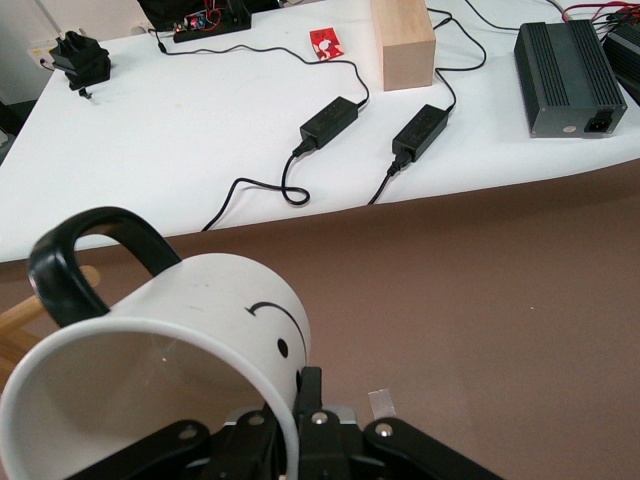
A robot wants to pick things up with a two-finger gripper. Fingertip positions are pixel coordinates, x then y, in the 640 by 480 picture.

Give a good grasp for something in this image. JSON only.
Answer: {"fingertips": [[391, 134], [439, 148]]}

